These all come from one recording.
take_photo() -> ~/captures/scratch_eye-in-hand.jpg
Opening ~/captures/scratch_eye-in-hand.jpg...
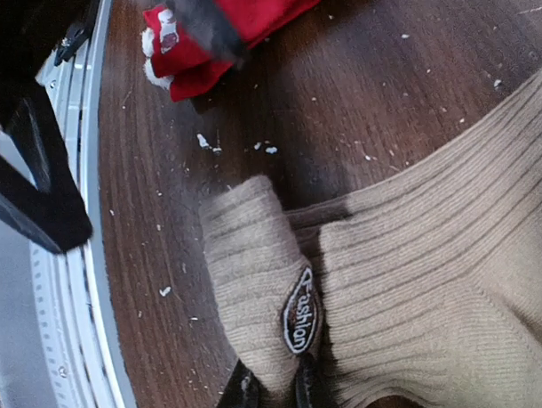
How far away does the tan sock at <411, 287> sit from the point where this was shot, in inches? 3.3 in
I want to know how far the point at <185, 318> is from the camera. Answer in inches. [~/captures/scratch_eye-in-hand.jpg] 5.1 in
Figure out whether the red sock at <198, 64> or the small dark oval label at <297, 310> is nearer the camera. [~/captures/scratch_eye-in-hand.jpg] The small dark oval label
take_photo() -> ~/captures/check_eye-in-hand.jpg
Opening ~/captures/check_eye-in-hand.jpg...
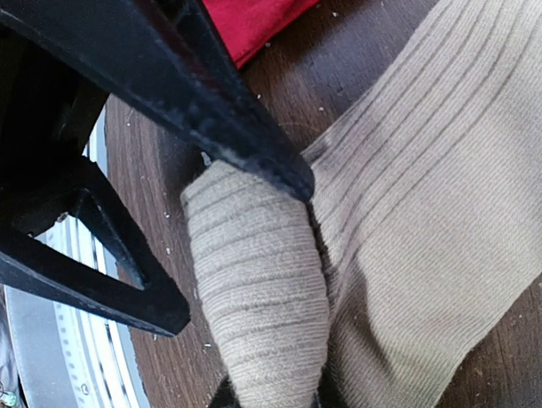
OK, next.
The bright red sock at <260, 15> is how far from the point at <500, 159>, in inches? 3.9 in
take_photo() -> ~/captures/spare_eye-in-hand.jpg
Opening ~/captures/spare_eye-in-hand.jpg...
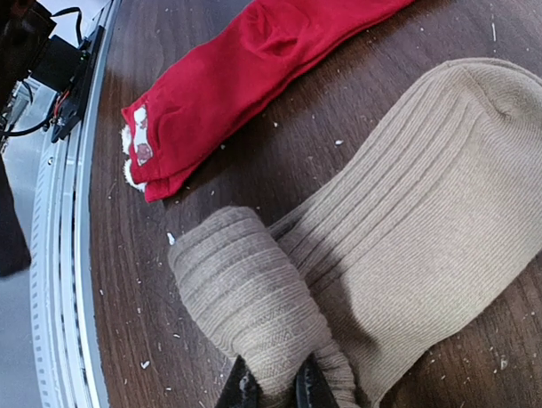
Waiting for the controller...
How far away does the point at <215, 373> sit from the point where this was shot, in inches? 4.8 in
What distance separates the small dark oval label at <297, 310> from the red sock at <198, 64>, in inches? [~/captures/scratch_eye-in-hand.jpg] 4.4 in
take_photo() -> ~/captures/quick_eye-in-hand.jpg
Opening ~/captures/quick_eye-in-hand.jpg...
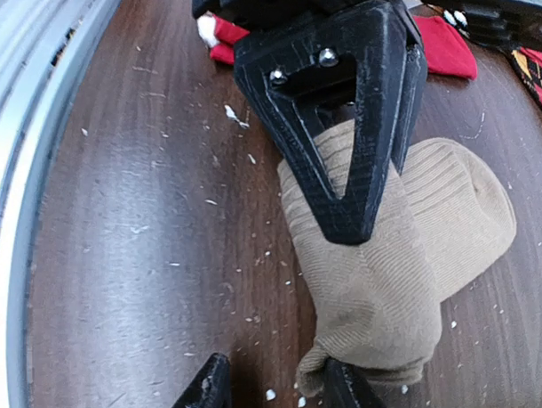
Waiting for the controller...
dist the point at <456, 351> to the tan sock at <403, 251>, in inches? 3.1 in
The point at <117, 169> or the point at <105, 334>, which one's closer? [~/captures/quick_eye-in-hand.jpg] The point at <105, 334>
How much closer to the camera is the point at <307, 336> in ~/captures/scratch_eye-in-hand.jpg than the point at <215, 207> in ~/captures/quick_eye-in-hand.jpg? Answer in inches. 2.0 in
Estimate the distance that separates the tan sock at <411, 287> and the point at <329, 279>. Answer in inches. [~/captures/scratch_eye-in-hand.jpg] 1.0 in
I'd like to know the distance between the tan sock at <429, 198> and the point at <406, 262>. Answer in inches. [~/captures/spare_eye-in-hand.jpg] 0.9 in
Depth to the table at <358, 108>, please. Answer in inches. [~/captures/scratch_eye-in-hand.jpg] 4.1 in
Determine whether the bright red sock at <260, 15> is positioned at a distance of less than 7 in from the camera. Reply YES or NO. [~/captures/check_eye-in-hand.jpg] YES
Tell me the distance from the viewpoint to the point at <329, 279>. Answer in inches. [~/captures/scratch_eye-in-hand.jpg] 3.6 in
